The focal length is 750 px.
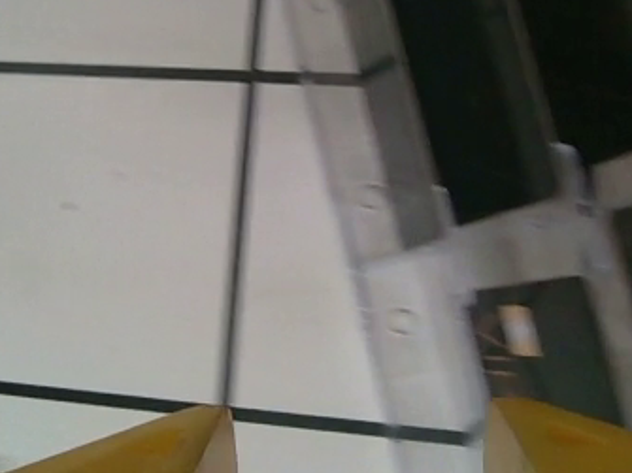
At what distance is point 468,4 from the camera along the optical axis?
0.541 ft

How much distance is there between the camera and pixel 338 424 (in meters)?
0.218

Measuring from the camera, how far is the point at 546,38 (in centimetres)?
14.9

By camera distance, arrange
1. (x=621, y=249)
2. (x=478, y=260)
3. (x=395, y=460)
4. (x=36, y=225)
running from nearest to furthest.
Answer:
(x=621, y=249) < (x=478, y=260) < (x=395, y=460) < (x=36, y=225)

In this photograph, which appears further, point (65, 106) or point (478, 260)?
point (65, 106)

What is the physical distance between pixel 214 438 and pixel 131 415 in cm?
15.4

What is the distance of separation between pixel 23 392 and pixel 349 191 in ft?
0.385

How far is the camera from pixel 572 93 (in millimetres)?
146

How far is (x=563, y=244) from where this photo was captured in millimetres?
155

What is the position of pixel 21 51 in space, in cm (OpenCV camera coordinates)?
(-9.5, -6.0, 23.8)

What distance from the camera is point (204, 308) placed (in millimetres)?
226

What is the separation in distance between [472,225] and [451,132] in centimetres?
2.2

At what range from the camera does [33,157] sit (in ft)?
0.774

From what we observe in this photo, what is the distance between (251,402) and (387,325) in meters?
0.046

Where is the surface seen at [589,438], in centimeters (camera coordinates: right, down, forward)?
(2.9, 2.1, 7.9)

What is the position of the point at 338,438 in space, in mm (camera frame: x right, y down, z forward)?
(7, 57, 218)

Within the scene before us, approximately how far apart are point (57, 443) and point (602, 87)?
0.608ft

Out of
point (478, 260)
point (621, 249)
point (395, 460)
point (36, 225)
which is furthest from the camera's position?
point (36, 225)

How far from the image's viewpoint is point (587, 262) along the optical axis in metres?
0.153

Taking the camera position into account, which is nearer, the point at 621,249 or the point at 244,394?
the point at 621,249

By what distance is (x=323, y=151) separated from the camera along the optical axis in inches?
8.67

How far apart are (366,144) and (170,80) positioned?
65 millimetres

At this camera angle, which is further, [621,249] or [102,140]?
[102,140]
